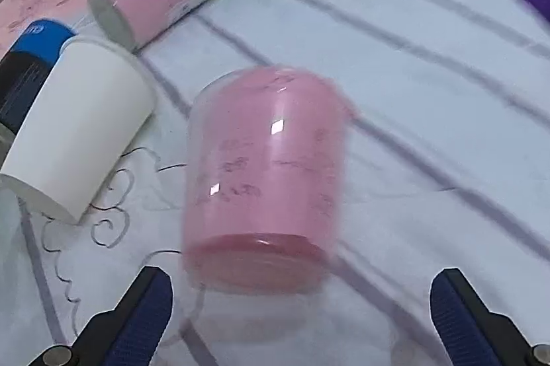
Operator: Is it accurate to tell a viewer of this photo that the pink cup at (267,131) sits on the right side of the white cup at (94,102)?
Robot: Yes.
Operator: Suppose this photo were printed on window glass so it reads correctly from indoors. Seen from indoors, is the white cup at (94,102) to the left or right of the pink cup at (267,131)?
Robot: Left.
